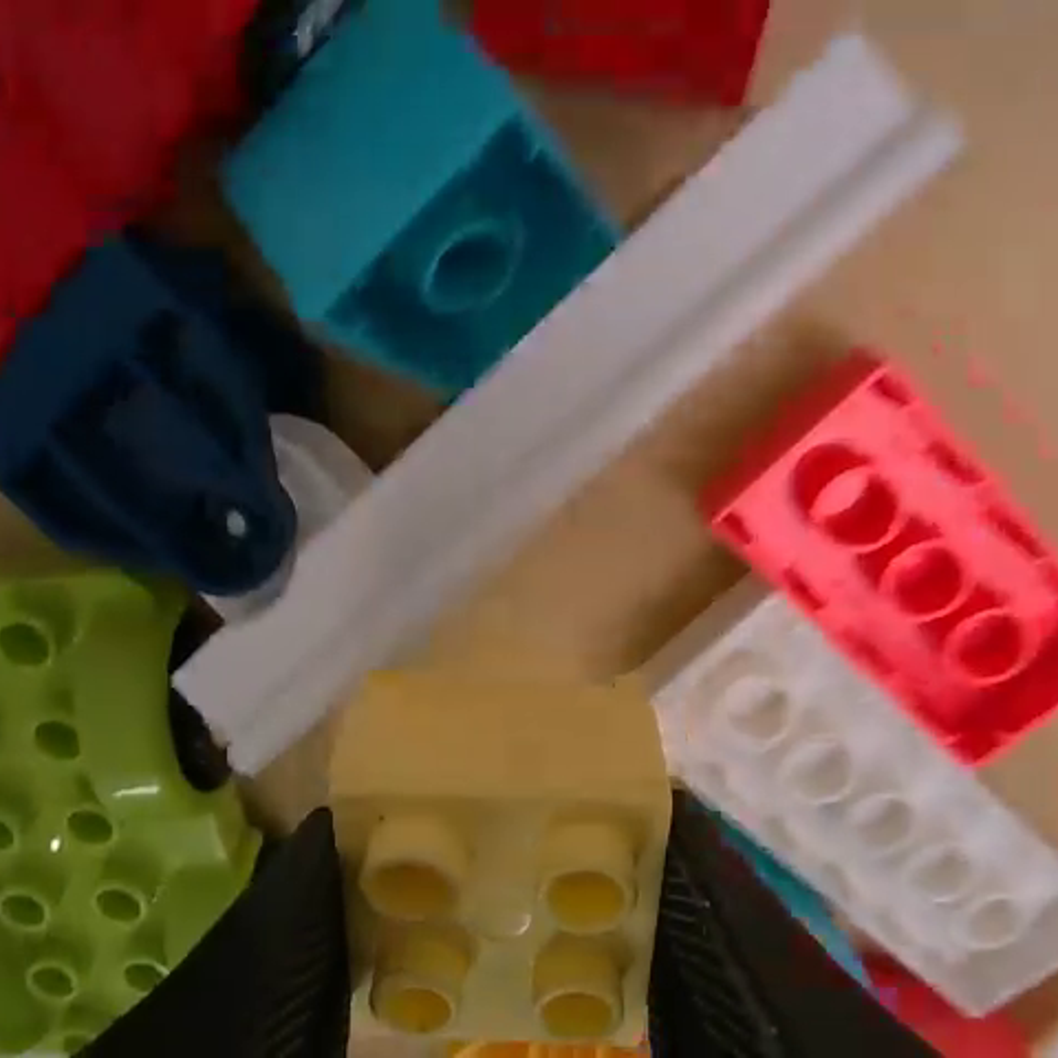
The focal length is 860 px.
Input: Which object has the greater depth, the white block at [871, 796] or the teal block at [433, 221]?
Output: the white block
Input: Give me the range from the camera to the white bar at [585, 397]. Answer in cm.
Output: 9.3 cm
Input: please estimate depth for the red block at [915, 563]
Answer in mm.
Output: 125 mm
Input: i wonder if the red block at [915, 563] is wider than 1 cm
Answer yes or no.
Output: yes
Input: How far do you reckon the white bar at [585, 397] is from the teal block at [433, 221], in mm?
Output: 26 mm
